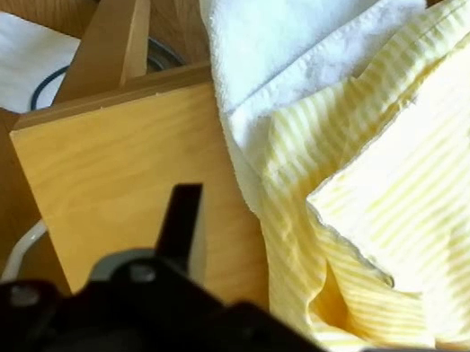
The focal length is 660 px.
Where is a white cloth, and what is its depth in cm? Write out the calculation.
Position in the image: (31, 48)
Edge pixels: (8, 110), (39, 25)
Size in pixels = √((39 − 8)² + (110 − 25)²) = 90 px
Real size ≈ 16.0 cm
Distance = focal length × real size / size in pixels = 660 × 16.0 / 90 = 117.3 cm
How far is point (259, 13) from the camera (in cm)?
40.6
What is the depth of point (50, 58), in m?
1.123
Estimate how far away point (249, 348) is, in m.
0.088
